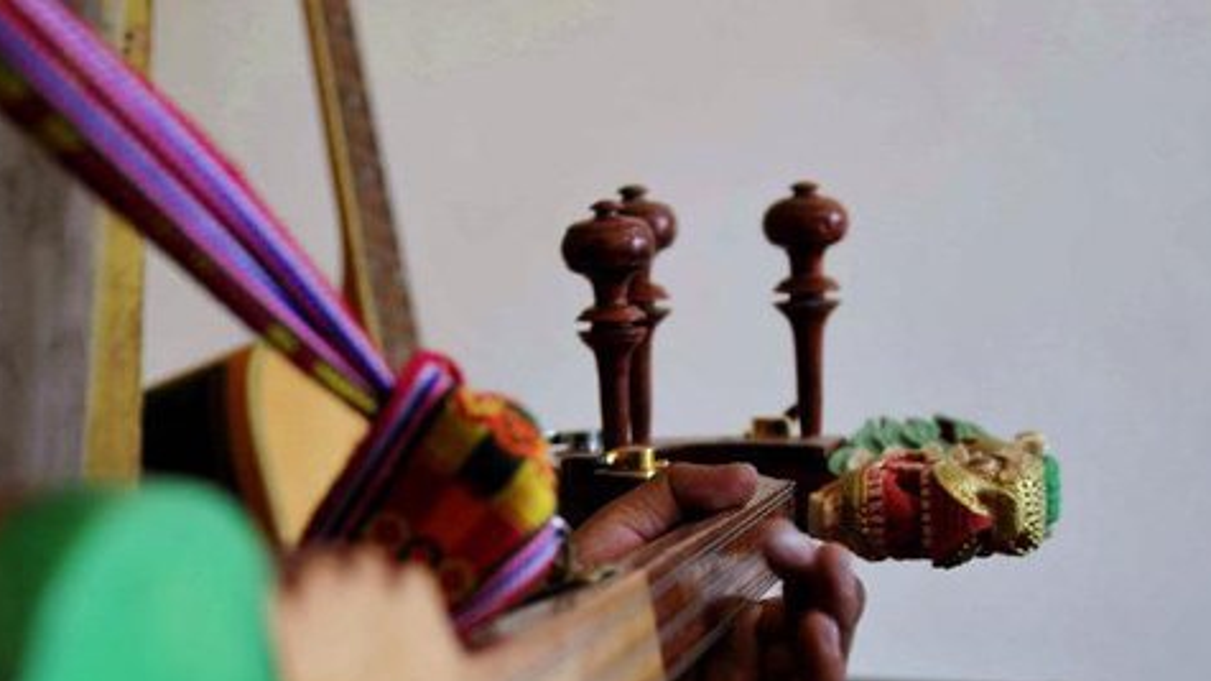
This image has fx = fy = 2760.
* **the wooden tuning peg located at (806,286) range from camera:** 81.7 cm.
